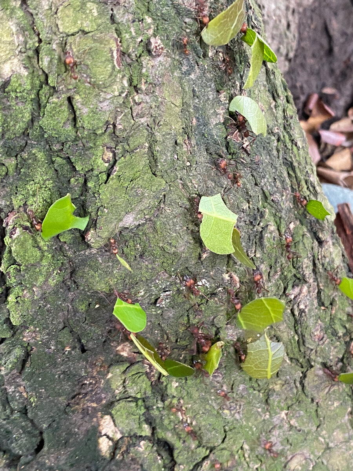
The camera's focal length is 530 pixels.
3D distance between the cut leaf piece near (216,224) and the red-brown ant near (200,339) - 1.6 in
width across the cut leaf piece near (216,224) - 0.5 in
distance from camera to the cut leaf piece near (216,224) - 6.3 in
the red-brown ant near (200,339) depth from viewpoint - 6.8 in
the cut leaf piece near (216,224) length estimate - 0.7 in
